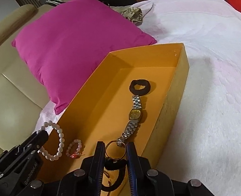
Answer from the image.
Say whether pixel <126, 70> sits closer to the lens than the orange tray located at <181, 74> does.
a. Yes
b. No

b

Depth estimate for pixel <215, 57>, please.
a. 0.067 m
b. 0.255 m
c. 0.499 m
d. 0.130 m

b

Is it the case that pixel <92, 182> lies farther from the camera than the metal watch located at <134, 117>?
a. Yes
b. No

b

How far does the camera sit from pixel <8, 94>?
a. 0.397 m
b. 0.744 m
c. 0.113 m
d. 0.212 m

a

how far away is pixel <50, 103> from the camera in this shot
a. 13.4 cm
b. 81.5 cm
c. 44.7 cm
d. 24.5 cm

c

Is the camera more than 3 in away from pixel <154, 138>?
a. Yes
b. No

a

